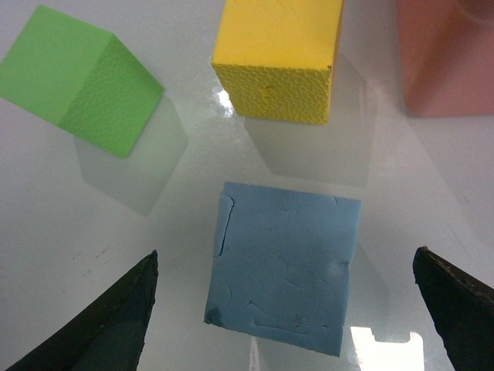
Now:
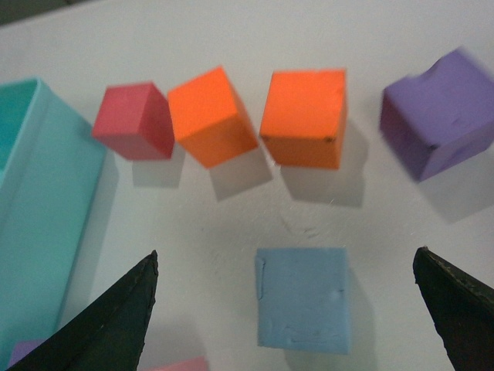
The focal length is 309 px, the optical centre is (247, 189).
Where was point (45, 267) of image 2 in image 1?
out of view
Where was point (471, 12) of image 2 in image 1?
out of view
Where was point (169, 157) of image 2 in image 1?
out of view
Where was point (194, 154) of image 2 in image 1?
out of view
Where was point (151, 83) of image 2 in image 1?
out of view
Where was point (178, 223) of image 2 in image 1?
out of view
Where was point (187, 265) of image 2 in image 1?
out of view
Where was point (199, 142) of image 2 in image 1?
out of view
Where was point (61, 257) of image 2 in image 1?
out of view
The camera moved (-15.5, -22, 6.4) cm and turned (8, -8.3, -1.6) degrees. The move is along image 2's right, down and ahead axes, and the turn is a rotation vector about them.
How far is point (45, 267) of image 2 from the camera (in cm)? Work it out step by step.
Match in image 1: out of view, so can't triangulate
Depth by eye ≈ 30.1 cm
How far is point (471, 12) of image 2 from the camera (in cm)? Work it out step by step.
Match in image 1: out of view, so can't triangulate
Depth by eye ≈ 28.6 cm
